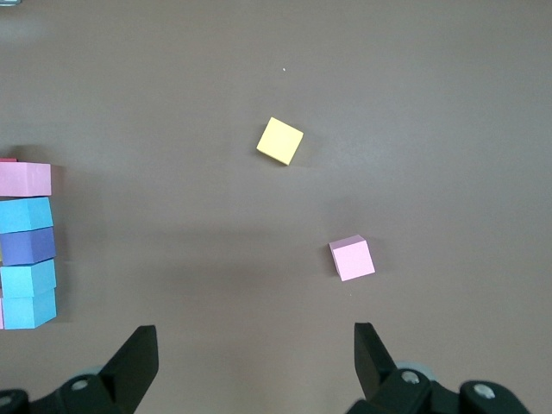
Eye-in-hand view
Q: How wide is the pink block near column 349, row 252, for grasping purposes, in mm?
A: about 63 millimetres
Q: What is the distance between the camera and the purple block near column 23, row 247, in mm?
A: about 614 millimetres
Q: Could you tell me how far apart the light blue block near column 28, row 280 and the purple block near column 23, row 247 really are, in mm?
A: about 62 millimetres
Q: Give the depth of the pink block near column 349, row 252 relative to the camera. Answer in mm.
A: about 584 millimetres
